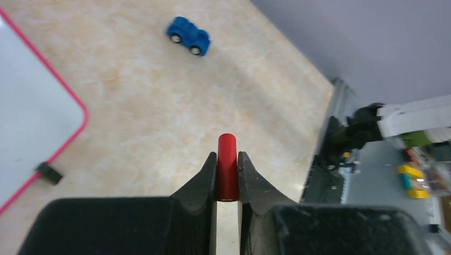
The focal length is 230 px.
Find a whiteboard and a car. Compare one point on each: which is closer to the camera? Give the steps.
Whiteboard: at (42, 111), depth: about 26.9 cm
Car: at (183, 33), depth: about 49.0 cm
Comparison: 26.9 < 49.0
Closer: whiteboard
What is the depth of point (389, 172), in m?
0.762
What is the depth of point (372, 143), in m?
0.779
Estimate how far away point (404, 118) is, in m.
0.493
